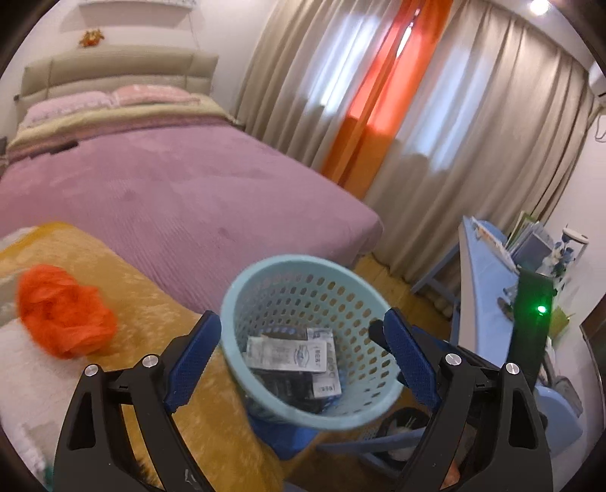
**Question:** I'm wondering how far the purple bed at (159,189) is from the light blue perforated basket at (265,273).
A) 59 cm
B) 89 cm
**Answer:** A) 59 cm

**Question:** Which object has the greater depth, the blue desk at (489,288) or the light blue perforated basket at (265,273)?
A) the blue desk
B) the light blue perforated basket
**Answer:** A) the blue desk

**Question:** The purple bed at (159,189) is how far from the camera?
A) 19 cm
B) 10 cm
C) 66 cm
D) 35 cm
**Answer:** C) 66 cm

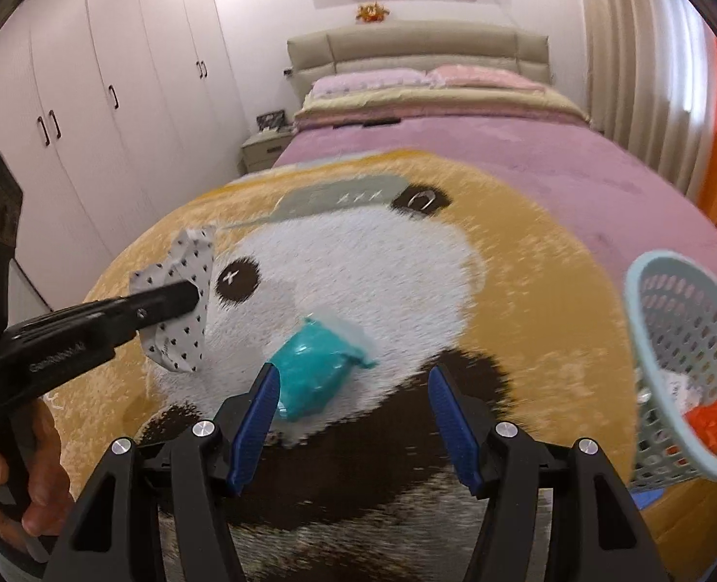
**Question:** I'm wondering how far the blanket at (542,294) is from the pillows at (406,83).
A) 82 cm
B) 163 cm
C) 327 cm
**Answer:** B) 163 cm

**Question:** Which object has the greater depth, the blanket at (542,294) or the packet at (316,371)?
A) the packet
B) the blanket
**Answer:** B) the blanket

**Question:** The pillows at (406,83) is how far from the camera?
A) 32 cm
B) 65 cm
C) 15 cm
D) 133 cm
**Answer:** D) 133 cm

